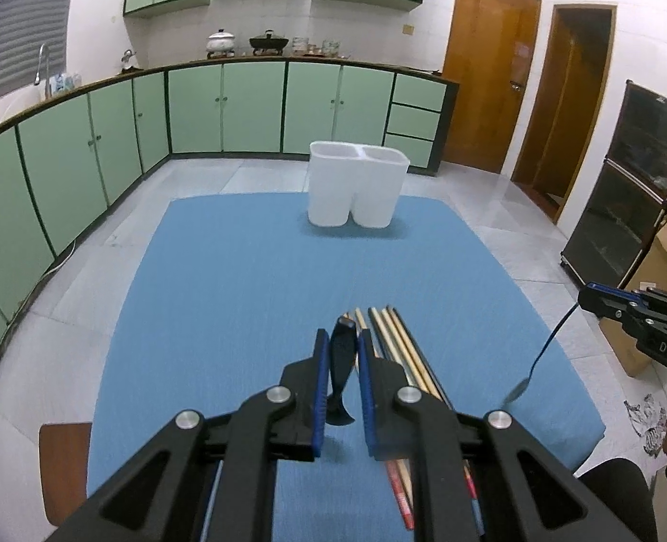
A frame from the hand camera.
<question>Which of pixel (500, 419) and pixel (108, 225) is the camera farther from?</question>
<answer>pixel (108, 225)</answer>
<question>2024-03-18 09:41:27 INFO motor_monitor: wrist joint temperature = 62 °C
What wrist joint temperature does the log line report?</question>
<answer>The log line reports a wrist joint temperature of 62 °C.</answer>
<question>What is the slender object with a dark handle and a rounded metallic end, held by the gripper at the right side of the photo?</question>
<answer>It appears to be a spoon.</answer>
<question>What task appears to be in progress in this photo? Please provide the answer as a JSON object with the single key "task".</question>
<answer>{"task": "picking up utensils from a table, possibly to sort them into a holder"}</answer>
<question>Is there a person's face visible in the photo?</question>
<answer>No, none is visible.</answer>
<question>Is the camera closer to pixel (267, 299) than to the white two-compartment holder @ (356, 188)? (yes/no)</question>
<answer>Yes</answer>
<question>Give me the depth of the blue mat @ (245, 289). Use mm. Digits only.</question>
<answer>356</answer>
